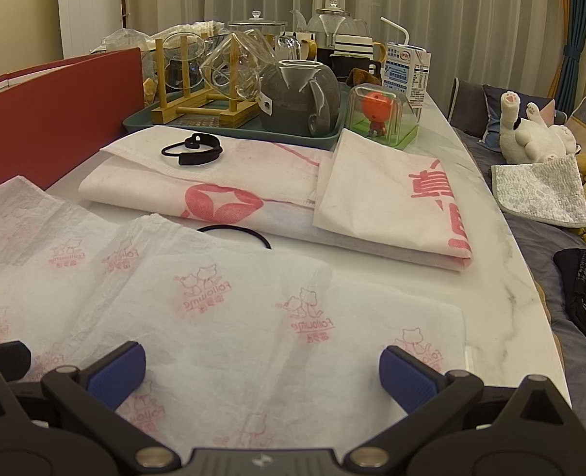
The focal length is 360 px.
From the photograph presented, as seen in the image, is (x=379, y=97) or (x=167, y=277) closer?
(x=167, y=277)

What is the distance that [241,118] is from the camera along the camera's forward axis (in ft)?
1.312

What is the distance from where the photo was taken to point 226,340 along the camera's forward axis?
0.521ft

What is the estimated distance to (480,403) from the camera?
0.252 feet

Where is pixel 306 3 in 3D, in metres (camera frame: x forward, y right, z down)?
(1.653, 0.096, -1.262)

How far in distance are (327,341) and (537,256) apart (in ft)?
2.880

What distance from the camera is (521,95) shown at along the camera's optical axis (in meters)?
1.350

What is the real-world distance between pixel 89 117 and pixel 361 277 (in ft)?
1.048

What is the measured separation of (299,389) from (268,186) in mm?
165

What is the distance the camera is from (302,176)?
290mm

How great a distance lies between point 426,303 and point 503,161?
1.449m

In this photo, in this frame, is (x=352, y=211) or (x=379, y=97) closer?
(x=352, y=211)

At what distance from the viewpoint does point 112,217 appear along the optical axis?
0.789 ft

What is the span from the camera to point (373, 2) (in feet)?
5.261

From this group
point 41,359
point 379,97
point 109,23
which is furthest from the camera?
point 109,23

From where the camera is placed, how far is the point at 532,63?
1518 millimetres

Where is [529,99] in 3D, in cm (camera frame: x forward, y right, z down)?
(134.6, 111.1, -67.1)

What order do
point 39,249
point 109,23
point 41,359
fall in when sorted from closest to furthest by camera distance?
1. point 41,359
2. point 39,249
3. point 109,23

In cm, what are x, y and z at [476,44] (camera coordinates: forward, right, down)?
(157.8, 99.9, -106.3)

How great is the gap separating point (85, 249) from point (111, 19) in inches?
81.01

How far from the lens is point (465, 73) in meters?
1.695

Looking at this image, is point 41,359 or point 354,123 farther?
point 354,123

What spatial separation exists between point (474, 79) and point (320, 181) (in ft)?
6.343
